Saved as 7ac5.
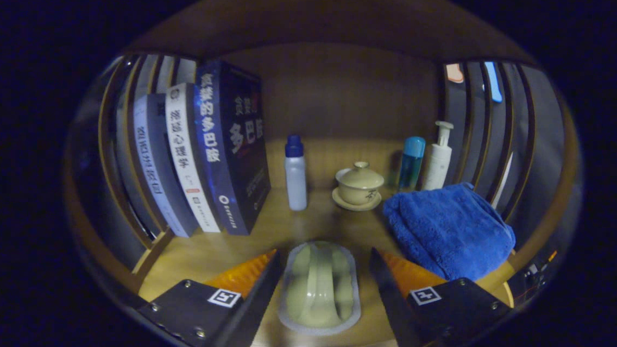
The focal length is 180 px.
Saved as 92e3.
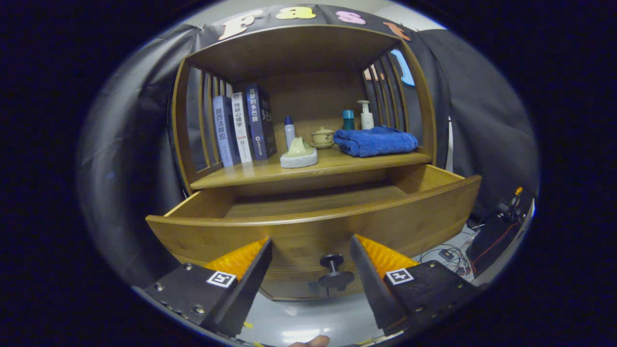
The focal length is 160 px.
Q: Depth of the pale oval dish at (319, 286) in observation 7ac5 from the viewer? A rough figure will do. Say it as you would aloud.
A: one hundred four millimetres
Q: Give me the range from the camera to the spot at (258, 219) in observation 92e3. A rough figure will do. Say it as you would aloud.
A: one hundred thirty-nine millimetres
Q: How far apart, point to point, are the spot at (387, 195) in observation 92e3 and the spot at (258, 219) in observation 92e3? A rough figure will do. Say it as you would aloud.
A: three hundred fifty-seven millimetres
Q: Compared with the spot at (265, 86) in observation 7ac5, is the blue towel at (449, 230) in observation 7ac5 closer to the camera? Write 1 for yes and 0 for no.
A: 1
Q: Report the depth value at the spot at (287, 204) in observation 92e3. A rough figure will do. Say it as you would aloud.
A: four hundred eight millimetres
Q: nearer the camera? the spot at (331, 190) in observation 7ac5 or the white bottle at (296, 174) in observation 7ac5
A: the white bottle at (296, 174) in observation 7ac5
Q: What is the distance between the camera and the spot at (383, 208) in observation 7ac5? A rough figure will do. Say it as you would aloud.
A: two hundred thirty-two millimetres
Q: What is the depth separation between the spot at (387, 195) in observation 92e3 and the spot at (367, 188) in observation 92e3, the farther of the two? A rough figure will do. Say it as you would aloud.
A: sixty millimetres
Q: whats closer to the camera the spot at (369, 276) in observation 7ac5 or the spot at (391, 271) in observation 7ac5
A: the spot at (391, 271) in observation 7ac5
